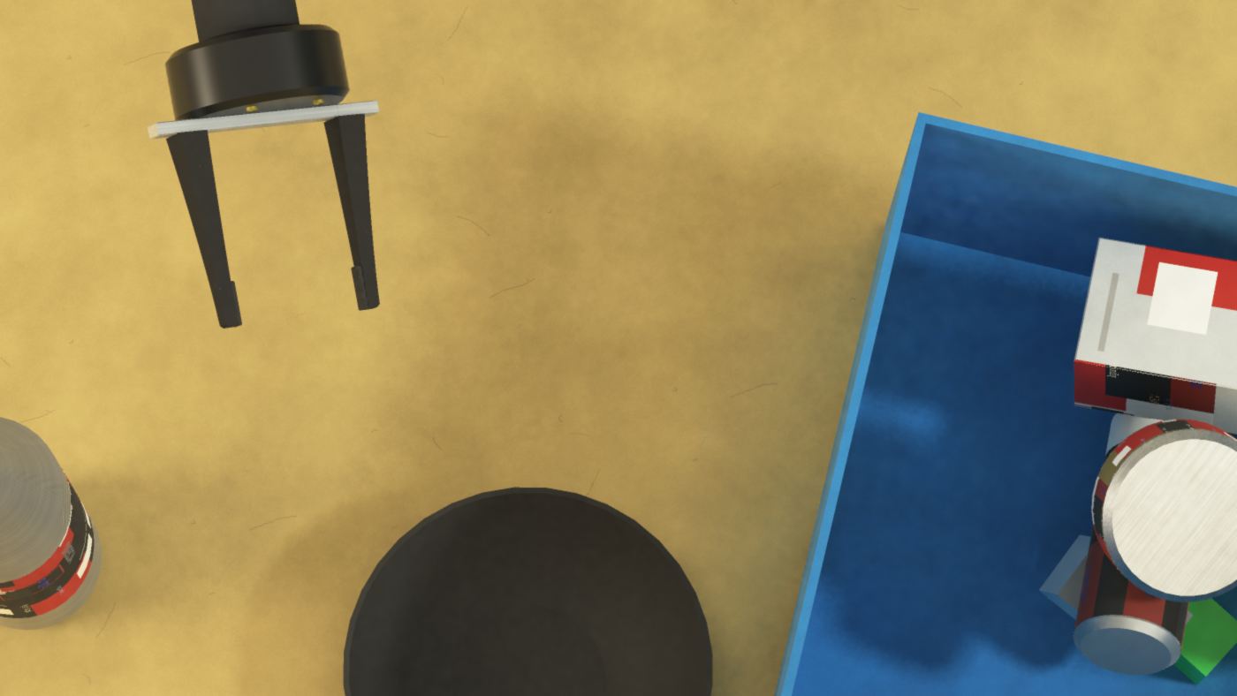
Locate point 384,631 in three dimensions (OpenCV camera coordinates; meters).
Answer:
(-0.120, 0.145, 2.293)

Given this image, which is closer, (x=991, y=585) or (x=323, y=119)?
(x=323, y=119)

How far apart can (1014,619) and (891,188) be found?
0.786ft

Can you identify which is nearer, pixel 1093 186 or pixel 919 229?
pixel 1093 186

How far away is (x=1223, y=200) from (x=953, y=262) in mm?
235

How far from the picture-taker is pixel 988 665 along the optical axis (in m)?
2.321

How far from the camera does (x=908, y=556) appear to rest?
2333 millimetres

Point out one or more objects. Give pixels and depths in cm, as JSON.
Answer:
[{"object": "can", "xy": [1171, 510], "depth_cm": 214.7}]

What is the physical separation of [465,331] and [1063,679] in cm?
36.2

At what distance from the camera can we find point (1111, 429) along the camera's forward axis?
7.410 ft

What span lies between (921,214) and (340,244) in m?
0.307

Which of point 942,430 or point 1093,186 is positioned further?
point 942,430

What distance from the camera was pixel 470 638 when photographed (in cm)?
231.9

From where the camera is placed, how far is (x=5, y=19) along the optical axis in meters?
2.391

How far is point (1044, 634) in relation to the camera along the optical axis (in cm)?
232.5

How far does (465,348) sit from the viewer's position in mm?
2356

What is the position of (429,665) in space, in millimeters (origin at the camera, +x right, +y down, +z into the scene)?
(-97, 164, 2313)

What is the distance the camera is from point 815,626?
2324mm
